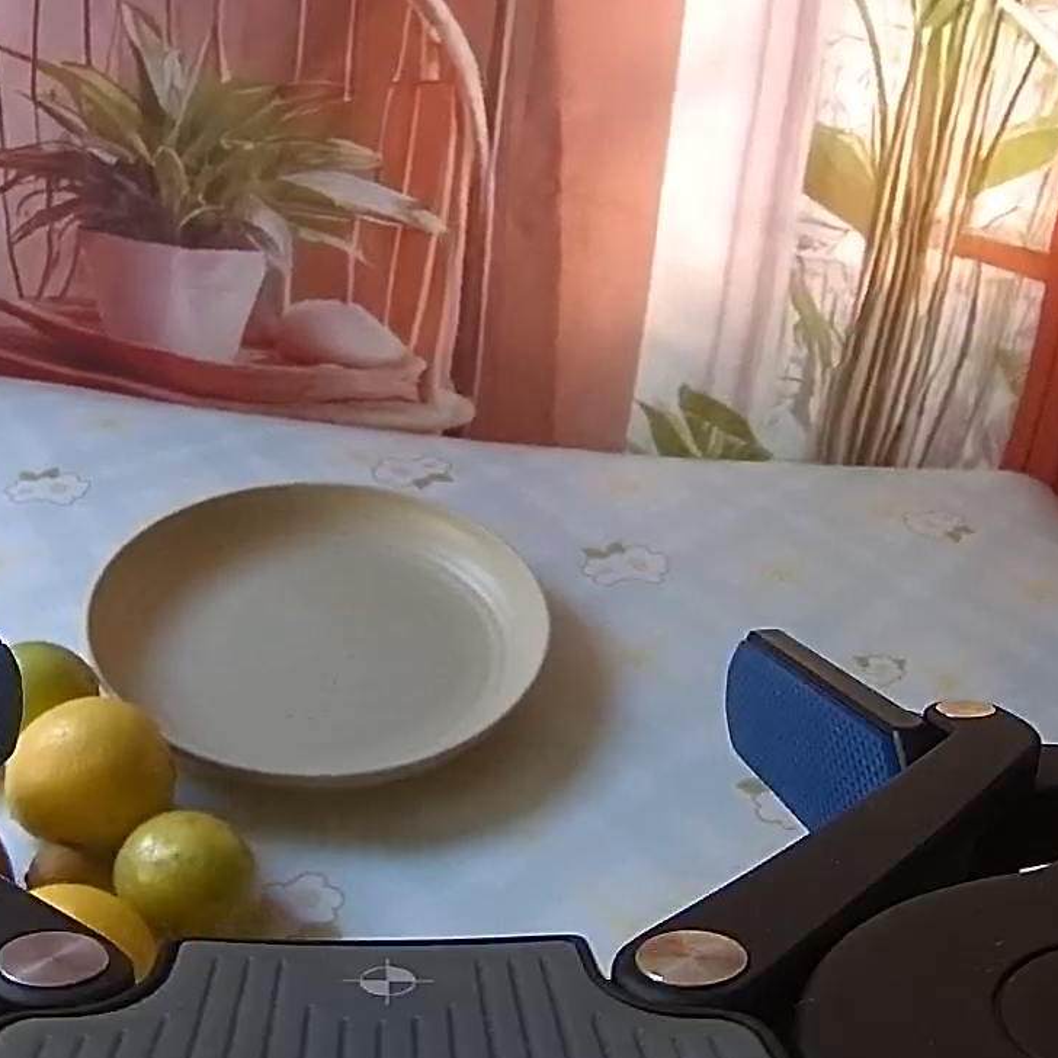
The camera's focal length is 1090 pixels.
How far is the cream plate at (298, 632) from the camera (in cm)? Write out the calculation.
Real span: about 19.1 cm
Edges: (89, 634), (547, 634)
Span in the image = 547 - 89 = 458 px
Distance from the camera = focal length * real span / span in the image = 1090 * 19.1 / 458 = 45.5 cm
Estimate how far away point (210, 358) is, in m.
0.765
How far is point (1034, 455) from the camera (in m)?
0.687
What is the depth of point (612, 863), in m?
0.360
